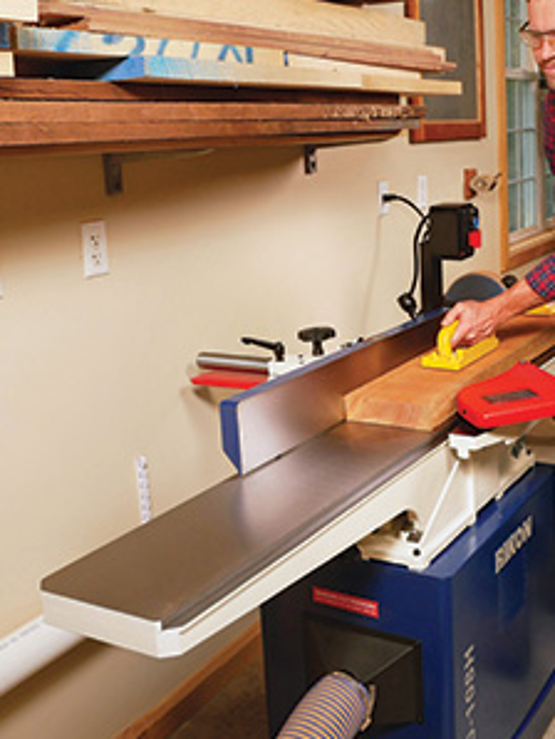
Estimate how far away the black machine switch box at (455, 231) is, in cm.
229.7
